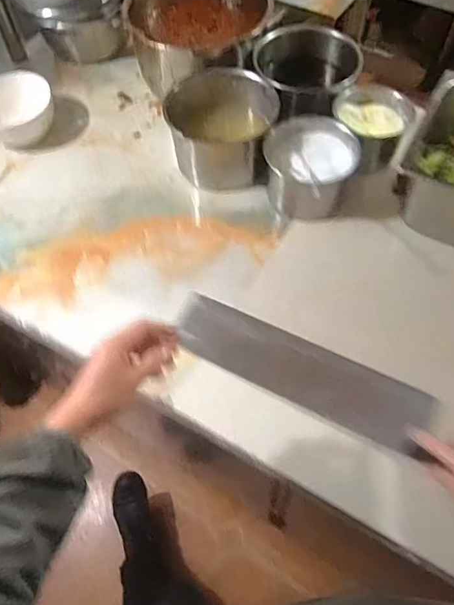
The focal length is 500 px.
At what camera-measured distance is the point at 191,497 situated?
4.688 feet

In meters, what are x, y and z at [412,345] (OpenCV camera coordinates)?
(0.302, 0.070, 0.812)

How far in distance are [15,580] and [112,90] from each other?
1.000 m

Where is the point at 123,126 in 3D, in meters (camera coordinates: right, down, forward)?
(-0.214, -0.363, 1.052)

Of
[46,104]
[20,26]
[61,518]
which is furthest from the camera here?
[20,26]

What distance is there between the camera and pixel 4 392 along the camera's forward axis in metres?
1.463

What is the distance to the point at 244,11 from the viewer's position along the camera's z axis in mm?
1069

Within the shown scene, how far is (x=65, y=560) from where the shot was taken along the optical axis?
134.2cm

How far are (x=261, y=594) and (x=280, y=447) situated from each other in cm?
83.3

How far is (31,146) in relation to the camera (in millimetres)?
1051

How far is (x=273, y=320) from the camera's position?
803mm

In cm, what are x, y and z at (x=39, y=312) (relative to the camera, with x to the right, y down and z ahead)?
(-30.1, 1.6, 80.8)

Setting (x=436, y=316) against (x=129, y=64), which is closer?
(x=436, y=316)

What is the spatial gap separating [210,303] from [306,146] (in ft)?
1.088

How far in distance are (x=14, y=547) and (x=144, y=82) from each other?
0.974m

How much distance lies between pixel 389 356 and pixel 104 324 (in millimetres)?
461

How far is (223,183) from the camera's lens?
37.48 inches

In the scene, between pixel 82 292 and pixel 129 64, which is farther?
pixel 129 64

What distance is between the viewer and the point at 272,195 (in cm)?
92.3

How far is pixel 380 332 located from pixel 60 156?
712 millimetres

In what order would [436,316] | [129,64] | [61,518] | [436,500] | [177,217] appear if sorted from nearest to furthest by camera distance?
[61,518] → [436,500] → [436,316] → [177,217] → [129,64]

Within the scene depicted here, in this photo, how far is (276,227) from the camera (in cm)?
90.3

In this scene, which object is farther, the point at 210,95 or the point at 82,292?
the point at 210,95
